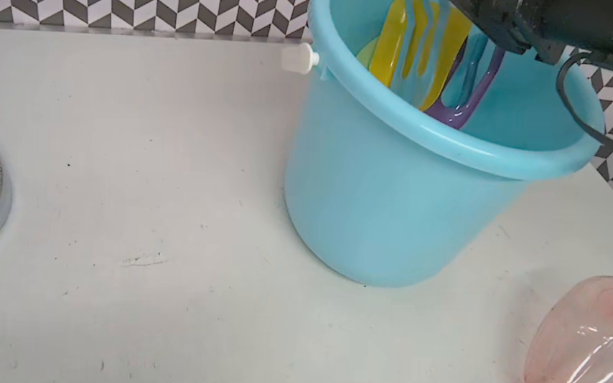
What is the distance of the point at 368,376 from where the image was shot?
37.3cm

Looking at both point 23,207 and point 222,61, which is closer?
point 23,207

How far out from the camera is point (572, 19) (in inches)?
10.29

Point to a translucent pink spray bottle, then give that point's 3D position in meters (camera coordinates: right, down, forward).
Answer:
(599, 358), at (0.219, 0.118, 0.388)

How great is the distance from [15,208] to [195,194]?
145mm

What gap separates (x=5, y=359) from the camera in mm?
289

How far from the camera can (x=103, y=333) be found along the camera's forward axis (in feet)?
1.049

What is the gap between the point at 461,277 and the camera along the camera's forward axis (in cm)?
47.3

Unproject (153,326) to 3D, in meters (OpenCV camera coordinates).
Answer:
(-0.110, 0.092, 0.335)

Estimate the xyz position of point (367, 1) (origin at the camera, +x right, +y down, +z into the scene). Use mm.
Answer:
(50, -150, 417)

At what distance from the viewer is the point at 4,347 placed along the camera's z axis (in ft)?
0.960

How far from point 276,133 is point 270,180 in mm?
66

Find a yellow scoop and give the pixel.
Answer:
[392,41]

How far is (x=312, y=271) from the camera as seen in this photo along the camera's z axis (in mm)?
416

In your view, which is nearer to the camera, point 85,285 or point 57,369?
point 57,369

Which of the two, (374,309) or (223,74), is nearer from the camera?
(374,309)

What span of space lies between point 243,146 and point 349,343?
0.205 metres

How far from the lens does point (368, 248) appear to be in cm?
38.3

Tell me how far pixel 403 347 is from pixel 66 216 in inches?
11.28
